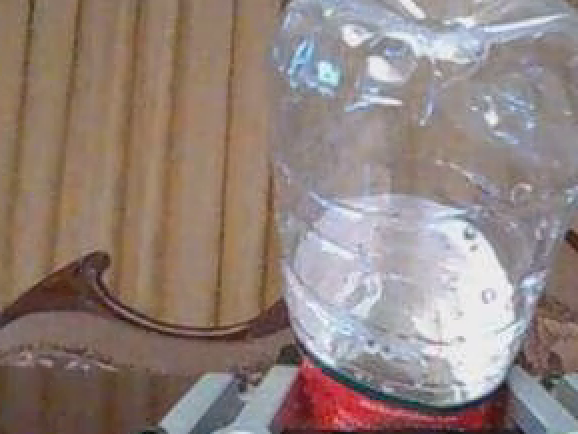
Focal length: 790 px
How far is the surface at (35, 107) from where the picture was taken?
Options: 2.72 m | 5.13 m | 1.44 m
2.72 m

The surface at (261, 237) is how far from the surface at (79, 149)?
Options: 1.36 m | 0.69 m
0.69 m

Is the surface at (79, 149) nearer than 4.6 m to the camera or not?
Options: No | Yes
Yes

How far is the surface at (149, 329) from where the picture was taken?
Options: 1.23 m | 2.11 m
2.11 m

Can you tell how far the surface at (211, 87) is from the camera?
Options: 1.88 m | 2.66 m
2.66 m

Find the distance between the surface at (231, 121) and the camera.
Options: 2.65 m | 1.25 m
2.65 m

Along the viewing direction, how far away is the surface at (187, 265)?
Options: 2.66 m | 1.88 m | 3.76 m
2.66 m

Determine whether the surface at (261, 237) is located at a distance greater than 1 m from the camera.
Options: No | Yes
Yes

